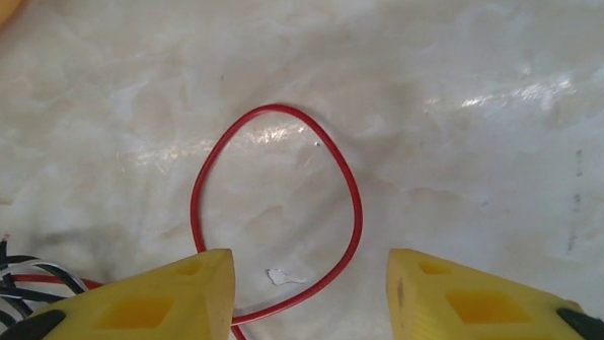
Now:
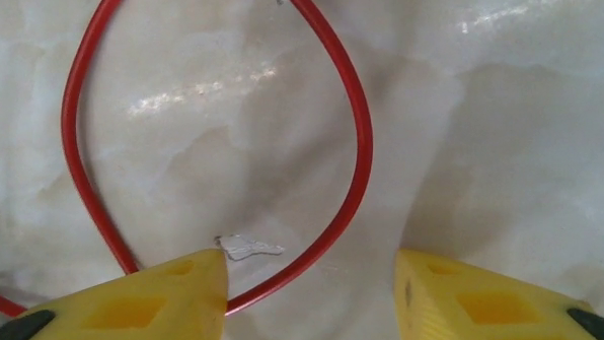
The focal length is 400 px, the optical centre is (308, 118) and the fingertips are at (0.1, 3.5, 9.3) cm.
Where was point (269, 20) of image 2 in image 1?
[311, 153]
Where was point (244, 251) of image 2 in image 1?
[282, 280]
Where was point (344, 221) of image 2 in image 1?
[345, 262]
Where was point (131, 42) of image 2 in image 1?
[235, 155]
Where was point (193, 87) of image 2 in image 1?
[265, 183]
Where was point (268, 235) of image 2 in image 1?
[297, 271]
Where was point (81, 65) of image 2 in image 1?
[209, 164]
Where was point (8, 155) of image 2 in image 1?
[147, 210]
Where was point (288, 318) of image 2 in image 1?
[304, 323]
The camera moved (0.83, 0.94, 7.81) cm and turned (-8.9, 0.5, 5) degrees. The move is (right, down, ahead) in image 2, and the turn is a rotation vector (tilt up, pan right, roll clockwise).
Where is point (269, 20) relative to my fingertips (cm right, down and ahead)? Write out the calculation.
Same point in image 1: (311, 153)
Lens distortion: small
With the camera's turn undone = (311, 153) rotated by (8.9, -0.5, -5) degrees = (308, 91)
Parallax in y = 91 - 20 = 71 px
Pixels from centre = 91 - 118 = -27 px
Depth = (focal length · move down - pixels from centre · move ahead) / parallax = (400 · 0.94 - (-27) · 7.81) / 71 = (376 - (-210.87)) / 71 = 586.87 / 71 = 8.3 cm
Right of the camera = (x - centre x) · depth / focal length = (269 - 308) · 8.3 / 400 = -0.8 cm
Down from the camera = (y - centre y) · depth / focal length = (20 - 118) · 8.3 / 400 = -2.0 cm
Offset = (right, down, depth) - fingertips = (-0.8, -2.0, 8.3) - (0.1, 3.5, 9.3) = (-0.9, -5.5, -1.0) cm
Between the fingers? no
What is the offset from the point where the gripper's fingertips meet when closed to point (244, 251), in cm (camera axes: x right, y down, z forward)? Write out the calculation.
Same point in image 1: (282, 280)
Lens distortion: small
With the camera's turn undone = (282, 280) rotated by (8.9, -0.5, -5) degrees = (291, 213)
Parallax in x = 291 - 244 = 47 px
Pixels from centre = 291 - 308 = -17 px
Depth = (focal length · move right - pixels from centre · move ahead) / parallax = (400 · 0.83 - (-17) · 7.81) / 47 = (332 - (-132.77)) / 47 = 464.77 / 47 = 9.9 cm
Right of the camera = (x - centre x) · depth / focal length = (244 - 308) · 9.9 / 400 = -1.6 cm
Down from the camera = (y - centre y) · depth / focal length = (251 - 118) · 9.9 / 400 = 3.3 cm
Offset = (right, down, depth) - fingertips = (-1.6, 3.3, 9.9) - (0.1, 3.5, 9.3) = (-1.7, -0.2, 0.6) cm
Between the fingers? maybe
